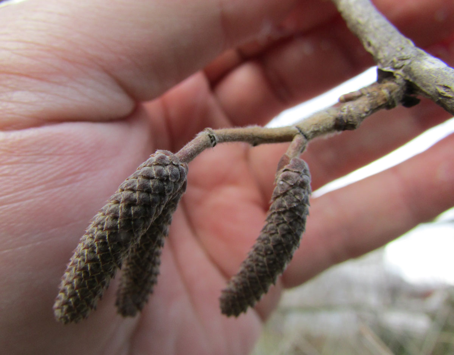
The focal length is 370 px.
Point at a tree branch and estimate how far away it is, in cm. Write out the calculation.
Pixel: (308, 125)
Opposite edges: (175, 154), (404, 92)
Size in the image = sqrt((404 - 175)**2 + (154 - 92)**2) = 237 px
Physical size ~ 3.2 cm
Distance from the camera = focal length * physical size / size in the image = 370 * 3.2 / 237 = 5.0 cm
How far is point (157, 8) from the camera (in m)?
0.064
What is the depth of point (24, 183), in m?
0.055
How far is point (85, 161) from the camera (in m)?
0.061
